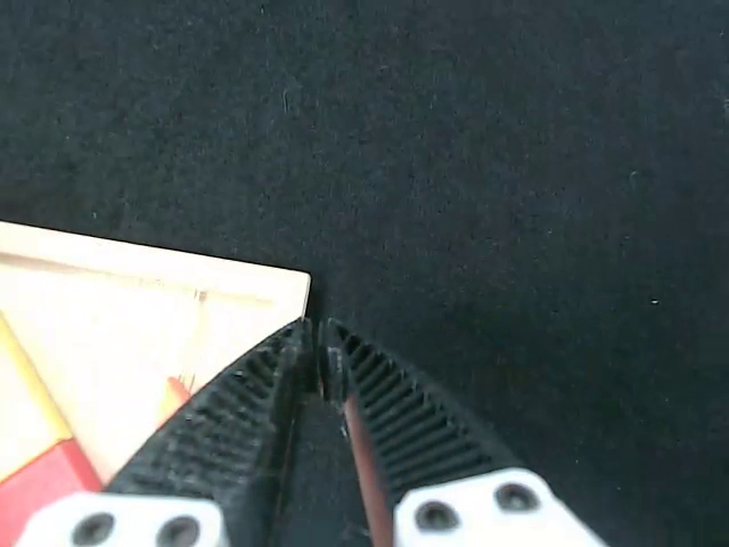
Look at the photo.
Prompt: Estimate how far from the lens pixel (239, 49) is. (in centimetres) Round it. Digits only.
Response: 19

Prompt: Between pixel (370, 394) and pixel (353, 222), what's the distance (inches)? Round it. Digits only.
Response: 3

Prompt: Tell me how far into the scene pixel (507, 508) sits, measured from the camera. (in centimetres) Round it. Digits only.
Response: 8

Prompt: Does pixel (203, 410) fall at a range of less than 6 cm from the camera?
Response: No

